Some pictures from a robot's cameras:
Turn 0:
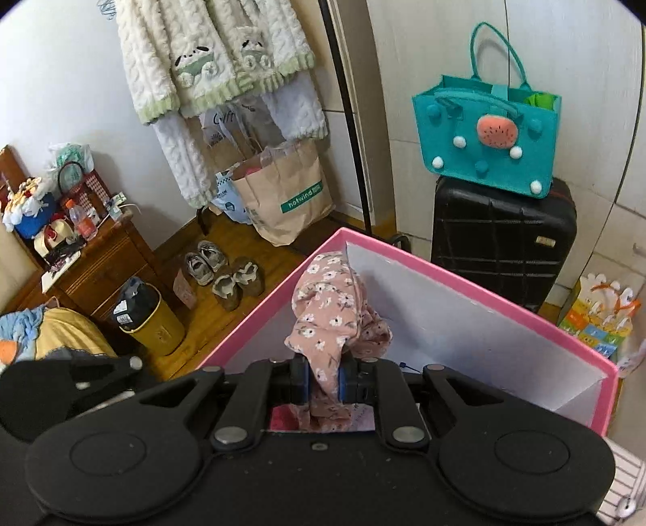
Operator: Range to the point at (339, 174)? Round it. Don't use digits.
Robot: One hundred twenty-two centimetres.
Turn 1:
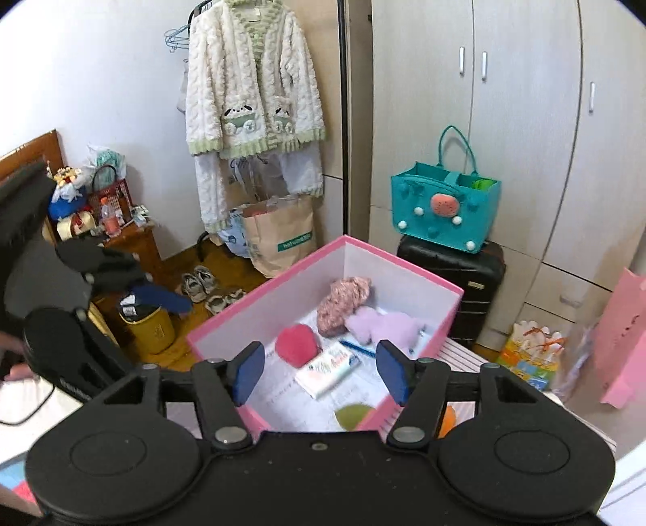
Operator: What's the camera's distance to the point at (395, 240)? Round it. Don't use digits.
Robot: One hundred nineteen centimetres.
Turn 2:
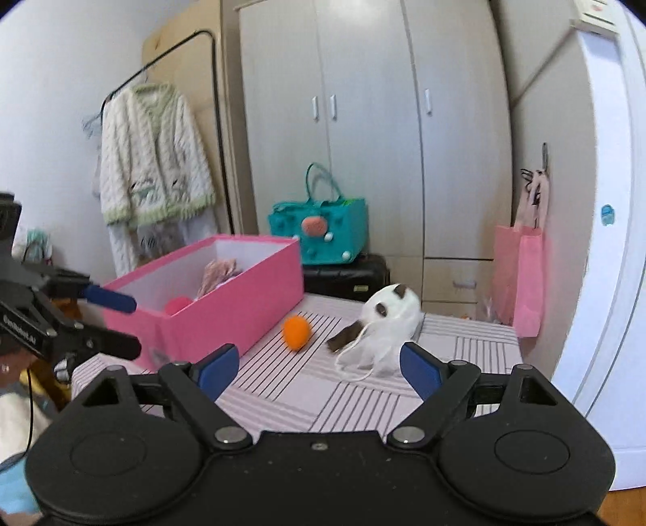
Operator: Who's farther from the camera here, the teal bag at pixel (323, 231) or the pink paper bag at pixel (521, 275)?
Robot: The teal bag.
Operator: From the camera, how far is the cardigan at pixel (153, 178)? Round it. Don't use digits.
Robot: One hundred nine centimetres.
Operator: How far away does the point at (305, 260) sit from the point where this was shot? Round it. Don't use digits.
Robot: One hundred eight centimetres.
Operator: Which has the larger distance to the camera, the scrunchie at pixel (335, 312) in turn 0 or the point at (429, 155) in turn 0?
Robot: The point at (429, 155) in turn 0.
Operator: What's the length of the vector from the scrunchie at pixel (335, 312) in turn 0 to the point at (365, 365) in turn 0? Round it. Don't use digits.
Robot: Three centimetres.
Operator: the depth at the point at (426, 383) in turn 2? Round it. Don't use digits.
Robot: Eleven centimetres.
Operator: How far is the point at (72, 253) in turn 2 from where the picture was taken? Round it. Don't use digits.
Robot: One hundred twenty-seven centimetres.
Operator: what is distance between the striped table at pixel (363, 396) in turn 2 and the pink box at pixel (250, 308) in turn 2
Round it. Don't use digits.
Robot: Nineteen centimetres.
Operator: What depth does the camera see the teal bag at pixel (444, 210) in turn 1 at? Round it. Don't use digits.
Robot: Seventy-eight centimetres.
